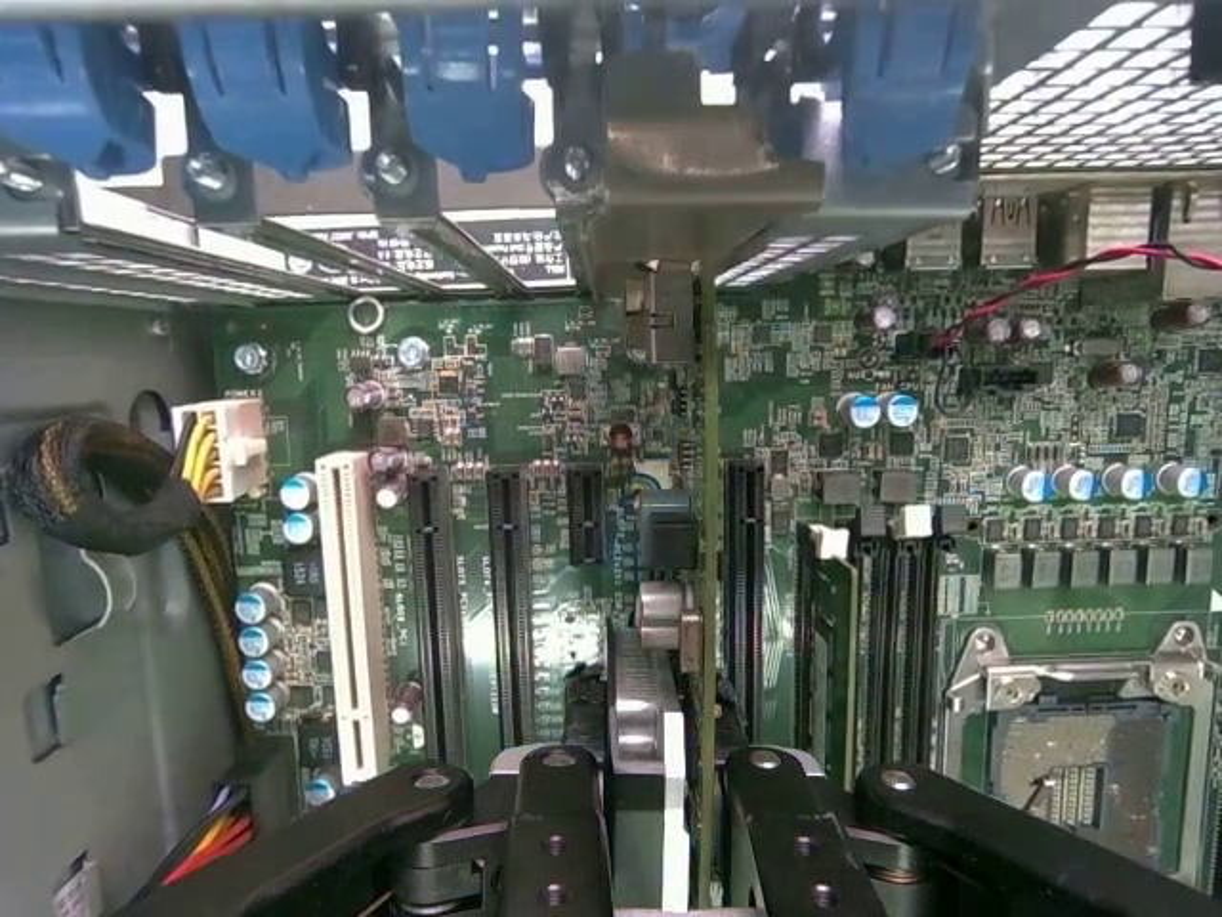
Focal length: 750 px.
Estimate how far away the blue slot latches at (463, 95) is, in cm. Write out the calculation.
Physical span ≈ 1.1 cm
Endpoints: (405, 101), (521, 90)
Span in pixels = √((521 − 405)² + (101 − 90)²) = 117 px
Distance = focal length × physical span ÷ span in pixels = 750 × 1.1 ÷ 117 = 7.1 cm
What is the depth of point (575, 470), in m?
0.188
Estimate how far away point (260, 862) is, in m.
0.080
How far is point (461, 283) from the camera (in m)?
0.168
